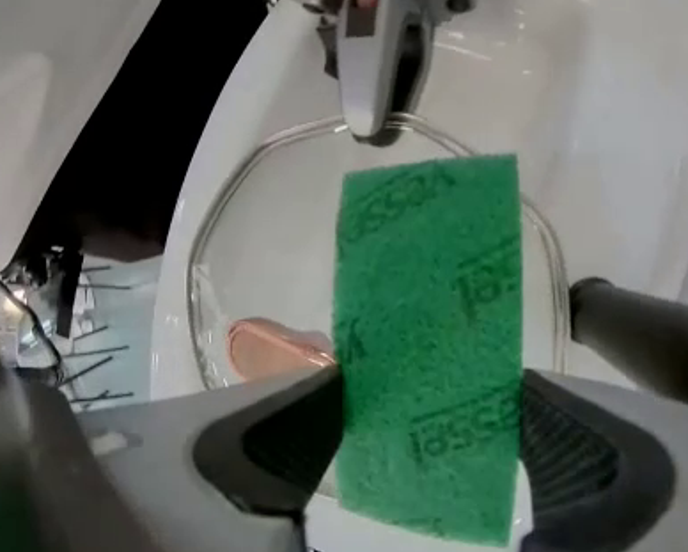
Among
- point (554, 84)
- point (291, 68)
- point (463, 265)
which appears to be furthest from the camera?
point (291, 68)

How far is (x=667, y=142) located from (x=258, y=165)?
0.316 m

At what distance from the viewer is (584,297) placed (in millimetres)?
113

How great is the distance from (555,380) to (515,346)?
0.016 meters

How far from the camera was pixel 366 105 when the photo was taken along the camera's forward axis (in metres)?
0.127

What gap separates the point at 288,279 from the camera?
0.687 feet

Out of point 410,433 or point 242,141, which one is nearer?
point 410,433

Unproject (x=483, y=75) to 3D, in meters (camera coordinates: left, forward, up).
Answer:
(-0.091, 0.139, 0.143)

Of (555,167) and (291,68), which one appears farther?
(291,68)

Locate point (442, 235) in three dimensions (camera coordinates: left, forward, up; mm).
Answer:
(-30, 78, 12)

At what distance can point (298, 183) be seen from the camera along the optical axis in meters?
0.197

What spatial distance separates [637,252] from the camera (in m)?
0.105

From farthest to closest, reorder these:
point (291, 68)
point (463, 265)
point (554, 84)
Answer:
point (291, 68) > point (554, 84) > point (463, 265)

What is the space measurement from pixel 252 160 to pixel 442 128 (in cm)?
15.1

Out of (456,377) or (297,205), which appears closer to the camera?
(456,377)

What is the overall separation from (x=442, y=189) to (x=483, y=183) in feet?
0.044

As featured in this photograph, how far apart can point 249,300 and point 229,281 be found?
0.026 m

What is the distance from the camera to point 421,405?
8.1cm

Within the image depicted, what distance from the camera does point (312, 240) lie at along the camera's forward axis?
0.649 feet

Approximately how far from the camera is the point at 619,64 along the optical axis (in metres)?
0.088

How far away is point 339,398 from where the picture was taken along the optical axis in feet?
0.295

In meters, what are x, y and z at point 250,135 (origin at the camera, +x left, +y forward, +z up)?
(0.082, 0.209, 0.111)

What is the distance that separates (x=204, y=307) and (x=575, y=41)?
384mm
